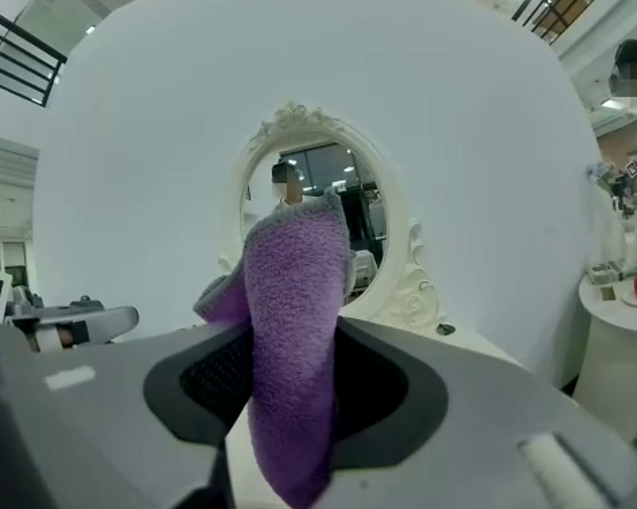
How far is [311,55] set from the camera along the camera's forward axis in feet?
1.728

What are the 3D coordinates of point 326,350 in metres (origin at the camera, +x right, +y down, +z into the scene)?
(0.004, 0.046, 0.095)

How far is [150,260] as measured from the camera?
63.5 centimetres

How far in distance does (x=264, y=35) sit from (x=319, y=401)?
1063 millimetres

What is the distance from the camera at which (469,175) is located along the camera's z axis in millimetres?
545

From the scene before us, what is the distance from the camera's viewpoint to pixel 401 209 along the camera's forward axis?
561 millimetres

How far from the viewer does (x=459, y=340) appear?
1.695ft

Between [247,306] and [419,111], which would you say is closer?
[247,306]

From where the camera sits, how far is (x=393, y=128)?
0.541 metres

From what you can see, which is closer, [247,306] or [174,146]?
[247,306]

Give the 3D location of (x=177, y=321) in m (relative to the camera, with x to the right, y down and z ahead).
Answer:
(-0.508, 0.262, 0.646)

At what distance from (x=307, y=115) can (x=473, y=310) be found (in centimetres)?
80.0

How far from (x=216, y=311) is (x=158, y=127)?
93.3cm

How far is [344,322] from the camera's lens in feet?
0.329

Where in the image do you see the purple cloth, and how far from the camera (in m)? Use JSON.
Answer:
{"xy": [292, 340], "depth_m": 0.092}

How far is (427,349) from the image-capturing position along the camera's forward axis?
0.074 meters

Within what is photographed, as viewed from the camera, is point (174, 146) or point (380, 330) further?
point (174, 146)

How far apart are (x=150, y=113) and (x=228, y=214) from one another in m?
0.651
